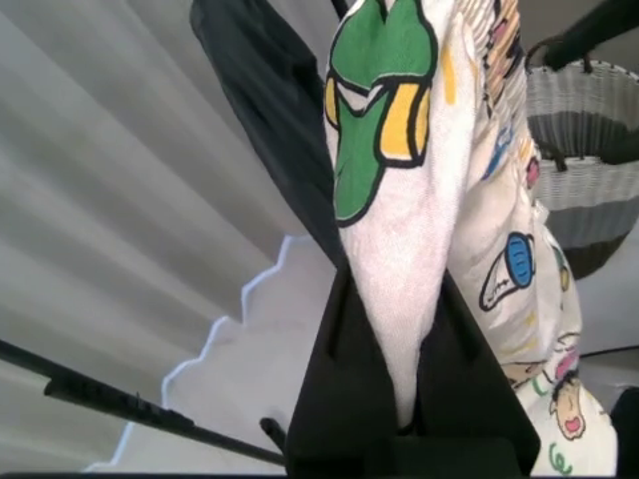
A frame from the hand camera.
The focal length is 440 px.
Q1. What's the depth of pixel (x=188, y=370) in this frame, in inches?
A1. About 60 inches.

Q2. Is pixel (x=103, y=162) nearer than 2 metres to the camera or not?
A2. Yes.

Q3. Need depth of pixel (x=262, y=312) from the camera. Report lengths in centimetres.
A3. About 151 centimetres.

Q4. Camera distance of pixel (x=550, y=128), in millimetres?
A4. About 1062 millimetres.

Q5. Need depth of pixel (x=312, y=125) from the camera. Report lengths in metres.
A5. About 0.68 metres.

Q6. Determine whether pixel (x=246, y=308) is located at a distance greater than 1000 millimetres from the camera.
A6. Yes.

